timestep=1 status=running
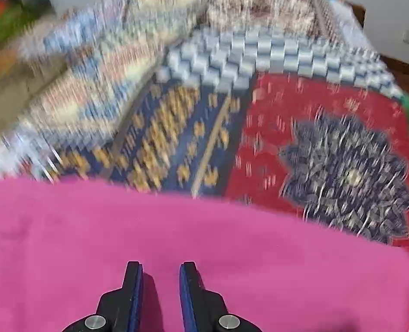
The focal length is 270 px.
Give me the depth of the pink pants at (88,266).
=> 12.6 cm
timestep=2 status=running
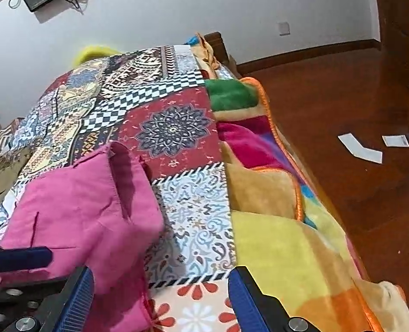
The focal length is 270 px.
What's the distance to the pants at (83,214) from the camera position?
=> 23.0 cm
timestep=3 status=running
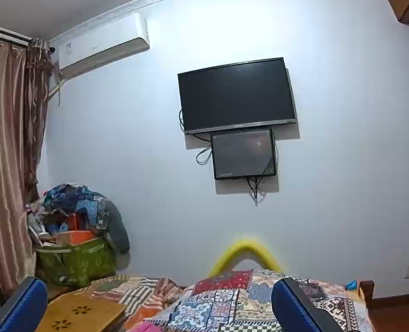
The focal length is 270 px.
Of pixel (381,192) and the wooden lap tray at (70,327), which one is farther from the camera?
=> pixel (381,192)
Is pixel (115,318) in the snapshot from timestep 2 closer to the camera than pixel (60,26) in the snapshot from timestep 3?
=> yes
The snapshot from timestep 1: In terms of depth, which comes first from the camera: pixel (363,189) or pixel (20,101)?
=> pixel (363,189)
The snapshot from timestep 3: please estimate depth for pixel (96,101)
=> 200.7 cm
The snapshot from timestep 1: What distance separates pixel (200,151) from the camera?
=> 19.2 cm
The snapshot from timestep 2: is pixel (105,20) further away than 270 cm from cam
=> no
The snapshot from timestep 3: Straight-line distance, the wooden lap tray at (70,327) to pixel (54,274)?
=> 97.1 cm
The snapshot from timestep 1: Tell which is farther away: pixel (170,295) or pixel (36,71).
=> pixel (36,71)
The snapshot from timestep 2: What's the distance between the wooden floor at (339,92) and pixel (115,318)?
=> 155.4 cm
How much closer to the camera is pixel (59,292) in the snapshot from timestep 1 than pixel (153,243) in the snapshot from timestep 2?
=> 13.2 cm
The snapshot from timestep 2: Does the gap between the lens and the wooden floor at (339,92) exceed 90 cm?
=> yes
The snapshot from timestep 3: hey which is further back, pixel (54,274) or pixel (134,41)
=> pixel (134,41)
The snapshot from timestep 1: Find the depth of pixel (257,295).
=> 11.3 cm
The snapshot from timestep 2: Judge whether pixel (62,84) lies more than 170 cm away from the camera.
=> no
